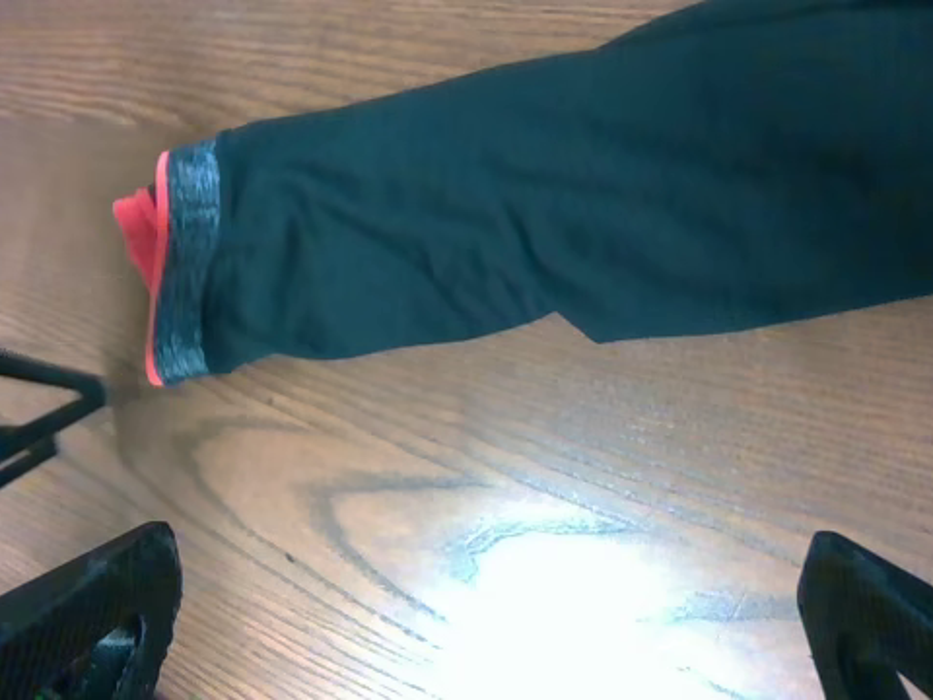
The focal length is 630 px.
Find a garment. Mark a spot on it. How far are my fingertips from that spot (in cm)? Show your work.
Where the fingertips would meet: pixel (488, 579), depth ≈ 9.5 cm
Garment: pixel (654, 195), depth ≈ 32.2 cm
Ahead = object depth − fingertip depth = 32.2 − 9.5 = 22.7 cm
Right of the fingertips ≈ 8.4 cm
Down from the fingertips ≈ -11.3 cm
Distance = √(ahead² + right² + down²) = √(22.7² + 8.4² + (-11.3)²) = 26.7 cm
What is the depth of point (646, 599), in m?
0.297
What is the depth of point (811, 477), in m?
0.280
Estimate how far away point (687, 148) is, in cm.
32.0
